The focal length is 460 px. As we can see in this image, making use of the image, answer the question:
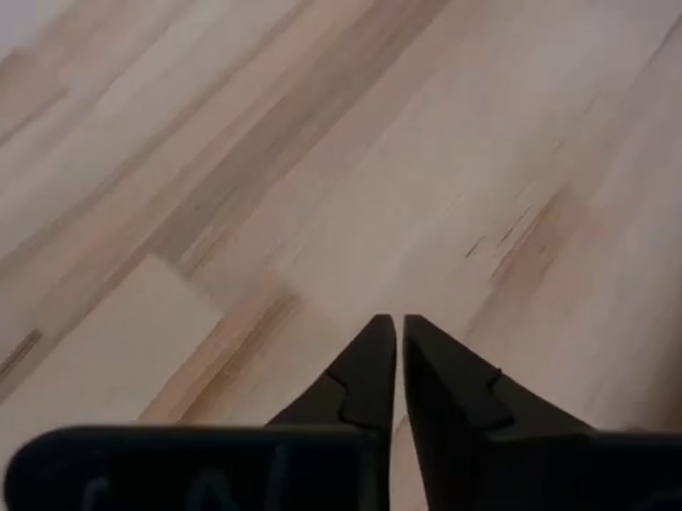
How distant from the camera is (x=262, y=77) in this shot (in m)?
0.223

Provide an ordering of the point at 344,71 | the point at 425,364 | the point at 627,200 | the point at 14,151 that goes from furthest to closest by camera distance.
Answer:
the point at 627,200
the point at 344,71
the point at 14,151
the point at 425,364

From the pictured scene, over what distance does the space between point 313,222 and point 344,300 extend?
0.040 m

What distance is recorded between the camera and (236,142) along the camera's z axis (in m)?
0.216

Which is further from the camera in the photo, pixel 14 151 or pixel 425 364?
pixel 14 151

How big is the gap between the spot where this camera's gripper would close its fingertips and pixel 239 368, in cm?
11.4

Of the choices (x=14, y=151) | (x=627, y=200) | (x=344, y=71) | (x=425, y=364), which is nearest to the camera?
(x=425, y=364)

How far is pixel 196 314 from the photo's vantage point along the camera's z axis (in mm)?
202

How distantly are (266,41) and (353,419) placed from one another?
21.1 centimetres

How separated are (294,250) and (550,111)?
6.52 inches

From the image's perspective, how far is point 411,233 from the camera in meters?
0.228

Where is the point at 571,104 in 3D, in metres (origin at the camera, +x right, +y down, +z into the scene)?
(0.133, -0.087, 0.259)

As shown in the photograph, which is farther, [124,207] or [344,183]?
[344,183]

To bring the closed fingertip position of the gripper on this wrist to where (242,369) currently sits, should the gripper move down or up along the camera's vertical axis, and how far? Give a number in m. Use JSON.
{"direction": "down", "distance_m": 0.030}

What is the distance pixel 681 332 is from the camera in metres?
0.254

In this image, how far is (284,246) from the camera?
8.43 inches

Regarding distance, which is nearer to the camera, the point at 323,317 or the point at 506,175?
the point at 323,317

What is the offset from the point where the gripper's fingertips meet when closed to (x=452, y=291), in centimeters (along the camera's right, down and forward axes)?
(4.2, -0.2, 11.9)

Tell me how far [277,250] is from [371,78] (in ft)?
0.331

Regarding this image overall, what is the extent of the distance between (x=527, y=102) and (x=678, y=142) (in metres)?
0.106

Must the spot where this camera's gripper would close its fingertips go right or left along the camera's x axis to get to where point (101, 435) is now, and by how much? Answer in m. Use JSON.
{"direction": "left", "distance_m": 0.033}

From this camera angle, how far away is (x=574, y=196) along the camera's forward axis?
0.823 ft

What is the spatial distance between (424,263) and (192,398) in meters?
0.123

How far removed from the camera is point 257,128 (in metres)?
0.219

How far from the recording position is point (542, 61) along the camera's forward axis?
25.9 cm

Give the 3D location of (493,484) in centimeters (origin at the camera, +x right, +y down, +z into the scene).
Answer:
(1.7, 2.6, 5.0)

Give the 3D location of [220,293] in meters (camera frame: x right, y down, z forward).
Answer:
(-0.053, 0.017, 0.205)
